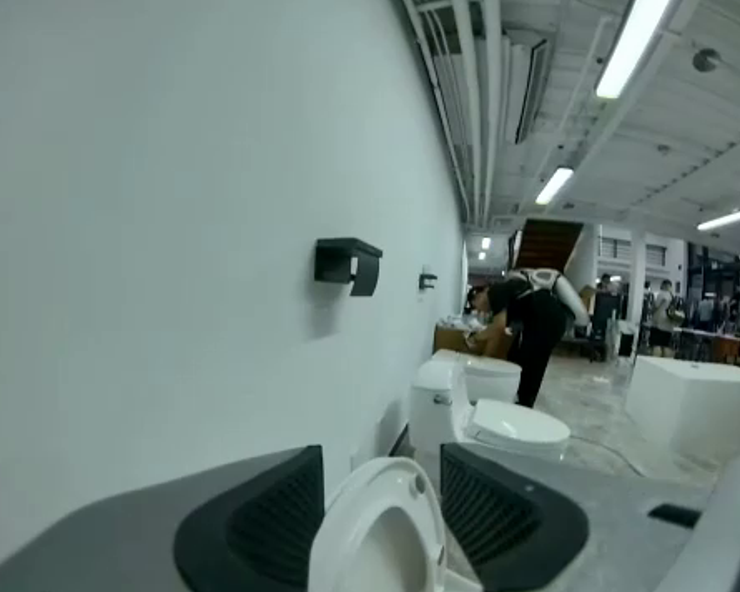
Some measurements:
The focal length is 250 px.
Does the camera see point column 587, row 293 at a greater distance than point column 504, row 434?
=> Yes.
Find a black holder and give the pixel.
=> column 350, row 263
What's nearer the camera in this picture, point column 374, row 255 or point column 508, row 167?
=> point column 374, row 255
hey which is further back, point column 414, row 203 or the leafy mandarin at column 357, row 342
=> Not in view.
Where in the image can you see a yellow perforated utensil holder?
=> Not in the image.
